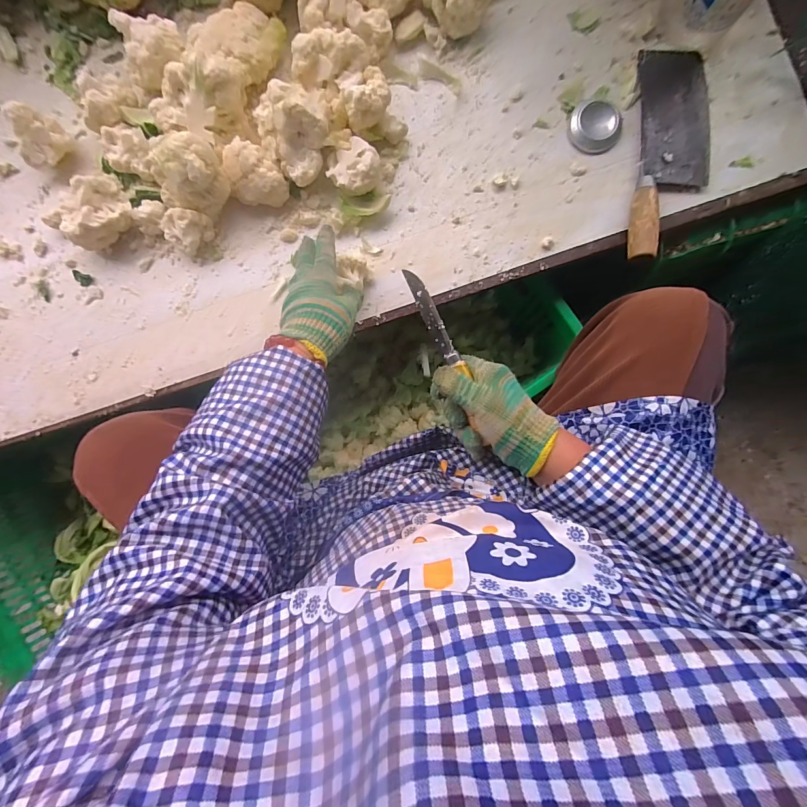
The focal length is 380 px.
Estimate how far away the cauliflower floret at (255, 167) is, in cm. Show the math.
Edge pixels: (232, 140), (280, 207)
Physical span ≈ 10.3 cm
Span in the image = sqrt((280 - 232)^2 + (207 - 140)^2) = 82 px
Distance from the camera = focal length * physical span / span in the image = 380 * 10.3 / 82 = 47.7 cm
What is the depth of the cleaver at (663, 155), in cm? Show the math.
Edge pixels: (668, 50), (655, 257)
Physical span ≈ 25.0 cm
Span in the image = sqrt((668 - 655)^2 + (257 - 50)^2) = 207 px
Distance from the camera = focal length * physical span / span in the image = 380 * 25.0 / 207 = 45.9 cm
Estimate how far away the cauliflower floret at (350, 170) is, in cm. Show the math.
Edge pixels: (353, 136), (354, 196)
Physical span ≈ 7.4 cm
Span in the image = sqrt((354 - 353)^2 + (196 - 136)^2) = 60 px
Distance from the camera = focal length * physical span / span in the image = 380 * 7.4 / 60 = 46.9 cm
